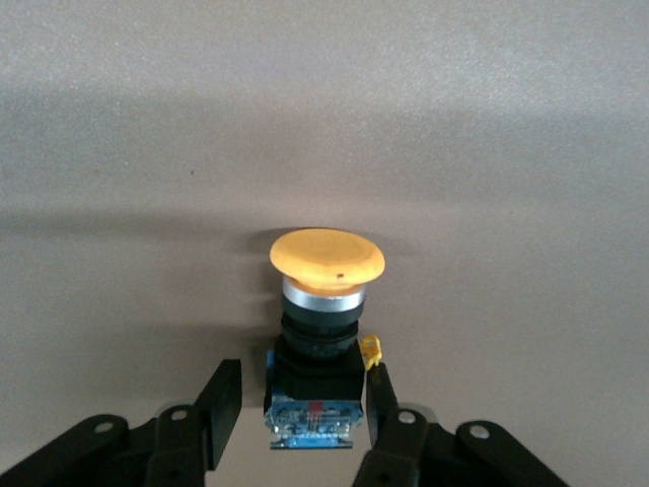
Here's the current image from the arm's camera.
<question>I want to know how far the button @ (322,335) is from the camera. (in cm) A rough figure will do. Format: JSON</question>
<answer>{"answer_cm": 13}</answer>
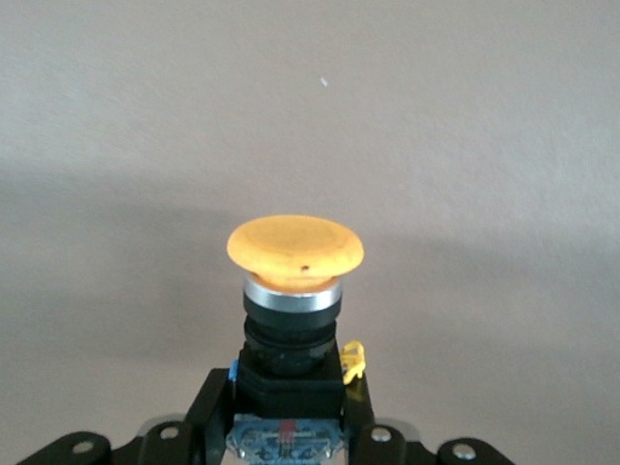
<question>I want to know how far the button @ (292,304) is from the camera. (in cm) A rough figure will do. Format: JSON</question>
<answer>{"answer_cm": 12}</answer>
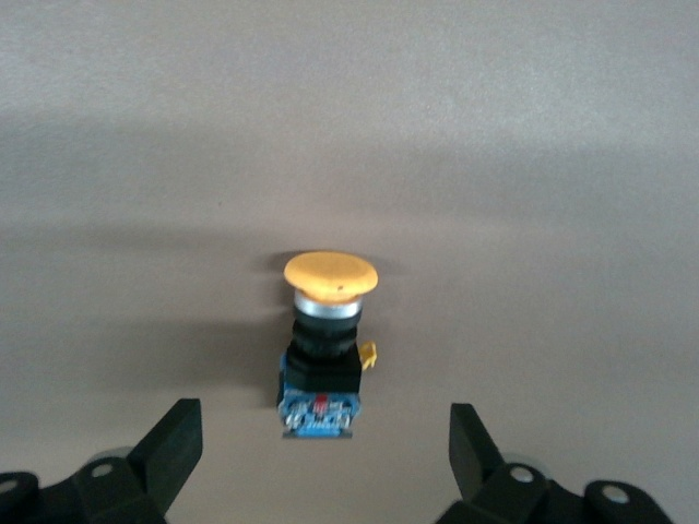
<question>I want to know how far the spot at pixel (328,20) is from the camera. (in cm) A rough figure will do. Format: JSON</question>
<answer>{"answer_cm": 16}</answer>
